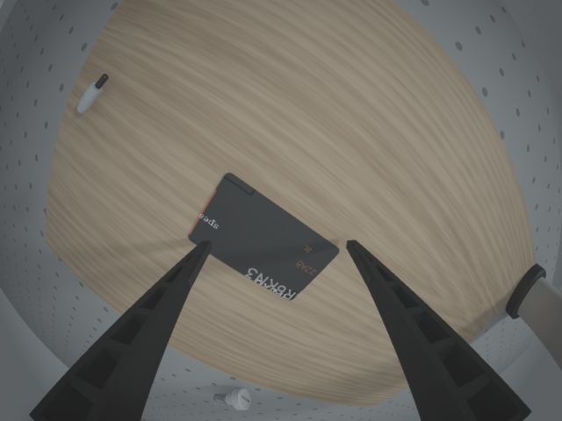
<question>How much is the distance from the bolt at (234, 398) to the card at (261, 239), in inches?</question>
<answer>approx. 8.4 in</answer>
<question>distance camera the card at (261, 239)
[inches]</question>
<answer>approx. 5.3 in</answer>
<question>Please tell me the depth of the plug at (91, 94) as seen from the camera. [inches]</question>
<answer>approx. 3.6 in</answer>
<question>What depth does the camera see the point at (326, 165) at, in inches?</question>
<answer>approx. 4.7 in</answer>
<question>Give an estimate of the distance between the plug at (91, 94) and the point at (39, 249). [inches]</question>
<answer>approx. 8.8 in</answer>
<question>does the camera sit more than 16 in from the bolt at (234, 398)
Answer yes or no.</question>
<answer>no</answer>
